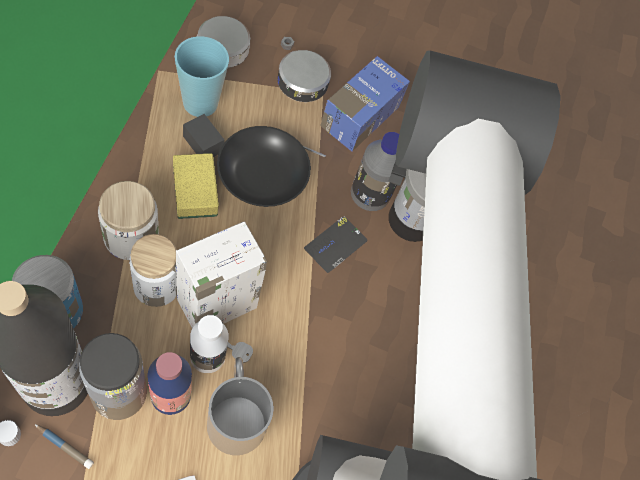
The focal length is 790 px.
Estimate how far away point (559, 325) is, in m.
1.182
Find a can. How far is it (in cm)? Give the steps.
Position in the image: (228, 36)
Edge pixels: (210, 18), (246, 57)
Span in pixels = sqrt((246 - 210)^2 + (57 - 18)^2) = 53 px
True span ≈ 8.8 cm
Depth = focal length * true span / span in pixels = 790 * 8.8 / 53 = 131.2 cm
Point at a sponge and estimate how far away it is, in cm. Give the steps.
Position in the image: (195, 186)
Edge pixels: (193, 154), (198, 217)
Span in pixels = sqrt((198 - 193)^2 + (217 - 154)^2) = 63 px
True span ≈ 9.6 cm
Depth = focal length * true span / span in pixels = 790 * 9.6 / 63 = 120.4 cm
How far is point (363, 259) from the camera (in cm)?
118.0
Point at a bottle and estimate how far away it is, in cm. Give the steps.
Position in the image: (170, 383)
Edge pixels: (148, 383), (191, 383)
Span in pixels = 191 - 148 = 43 px
True span ≈ 5.1 cm
Depth = focal length * true span / span in pixels = 790 * 5.1 / 43 = 93.7 cm
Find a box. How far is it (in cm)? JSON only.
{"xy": [220, 275], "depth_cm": 95.5}
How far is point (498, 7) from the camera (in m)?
1.446
